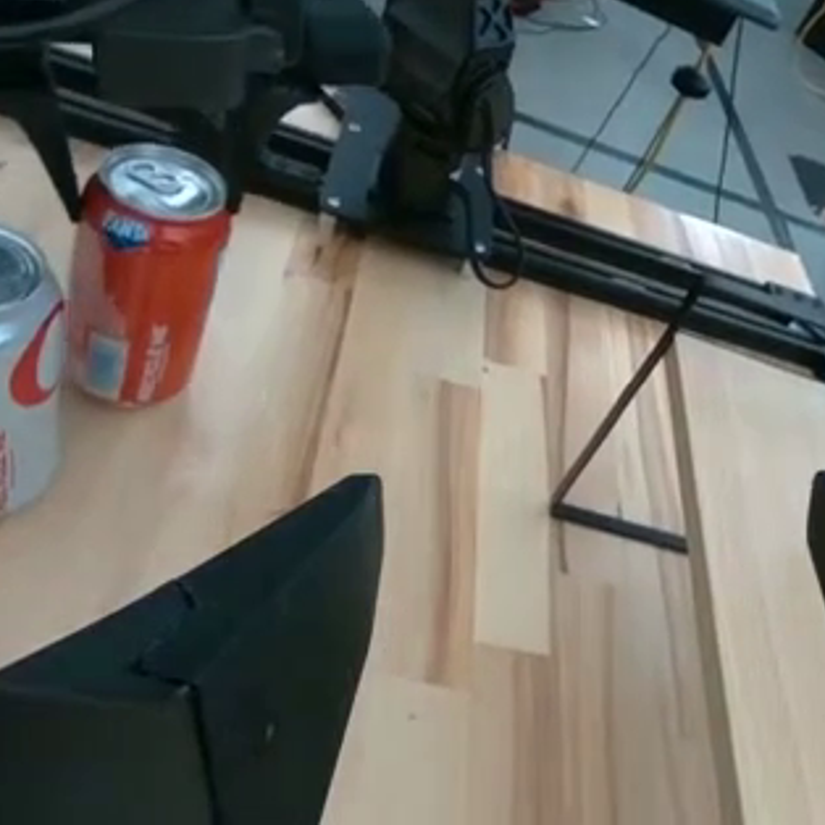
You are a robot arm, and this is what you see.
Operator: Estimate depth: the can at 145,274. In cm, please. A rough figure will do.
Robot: 37 centimeters
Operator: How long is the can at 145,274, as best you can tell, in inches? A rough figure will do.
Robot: 5 inches
